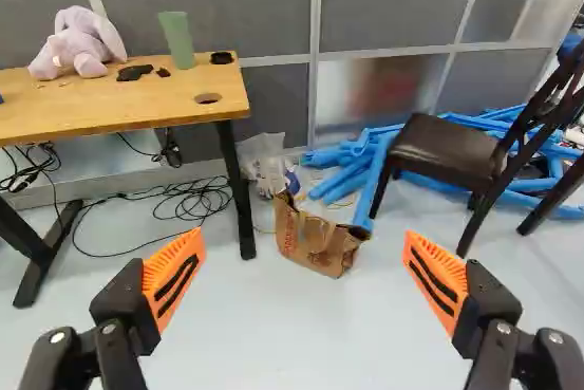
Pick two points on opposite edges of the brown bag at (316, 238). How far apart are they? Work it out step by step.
Physical size ≈ 34.3 cm
Edges: (276, 219), (354, 257)
Size in the image = √((354 − 276)² + (257 − 219)²) = 87 px
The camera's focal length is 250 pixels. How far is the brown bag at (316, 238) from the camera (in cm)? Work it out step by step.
Distance = focal length × physical size ÷ size in the image = 250 × 34.3 ÷ 87 = 98.6 cm
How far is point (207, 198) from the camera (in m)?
1.39
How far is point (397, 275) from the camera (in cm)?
106.4
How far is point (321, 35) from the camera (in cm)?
118.4
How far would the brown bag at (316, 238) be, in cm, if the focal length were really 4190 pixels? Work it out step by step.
Distance = focal length × physical size ÷ size in the image = 4190 × 34.3 ÷ 87 = 1651.9 cm
